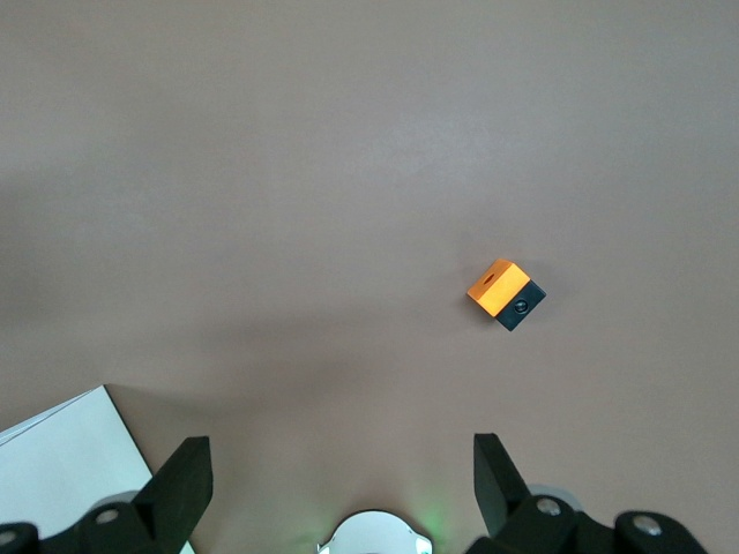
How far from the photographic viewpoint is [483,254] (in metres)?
0.665

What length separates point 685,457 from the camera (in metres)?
0.707

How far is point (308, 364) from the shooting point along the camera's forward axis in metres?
0.692

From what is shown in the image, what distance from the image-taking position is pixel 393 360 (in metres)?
0.690

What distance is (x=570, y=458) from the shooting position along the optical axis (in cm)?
71.0

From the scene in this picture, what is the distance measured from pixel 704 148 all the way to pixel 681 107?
68 mm

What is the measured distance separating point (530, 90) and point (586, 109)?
84 mm

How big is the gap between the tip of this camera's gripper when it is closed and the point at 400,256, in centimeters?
51.5

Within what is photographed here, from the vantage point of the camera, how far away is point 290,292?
2.221ft

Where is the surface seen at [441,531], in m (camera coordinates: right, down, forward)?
(0.114, 0.416, 0.730)

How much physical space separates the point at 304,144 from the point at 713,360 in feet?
2.307

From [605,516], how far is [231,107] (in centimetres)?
86.7

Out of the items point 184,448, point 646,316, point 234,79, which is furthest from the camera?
point 646,316

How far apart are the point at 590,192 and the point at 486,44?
0.259m

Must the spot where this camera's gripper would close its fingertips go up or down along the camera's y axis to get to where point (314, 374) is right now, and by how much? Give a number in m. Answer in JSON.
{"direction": "down", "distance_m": 0.089}

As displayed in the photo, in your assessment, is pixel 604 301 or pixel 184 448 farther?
pixel 604 301

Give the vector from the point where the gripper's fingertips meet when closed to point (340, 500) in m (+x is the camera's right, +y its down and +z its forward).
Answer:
(-0.042, 0.302, 0.561)

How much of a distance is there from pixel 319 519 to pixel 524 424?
36.9cm

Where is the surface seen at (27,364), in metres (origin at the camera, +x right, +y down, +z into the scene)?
(-0.543, 0.134, 0.695)

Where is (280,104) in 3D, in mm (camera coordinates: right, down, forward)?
(-133, -250, 639)

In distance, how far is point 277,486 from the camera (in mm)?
722

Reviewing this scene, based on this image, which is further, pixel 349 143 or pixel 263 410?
pixel 263 410

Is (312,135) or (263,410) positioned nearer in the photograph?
(312,135)

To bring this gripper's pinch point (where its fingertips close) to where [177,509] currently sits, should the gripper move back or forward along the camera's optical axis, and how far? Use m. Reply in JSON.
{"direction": "back", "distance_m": 0.039}

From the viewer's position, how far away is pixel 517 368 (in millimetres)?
690

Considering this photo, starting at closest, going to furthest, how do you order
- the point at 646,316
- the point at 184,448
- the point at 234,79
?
the point at 184,448, the point at 234,79, the point at 646,316

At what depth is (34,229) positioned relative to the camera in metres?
0.666
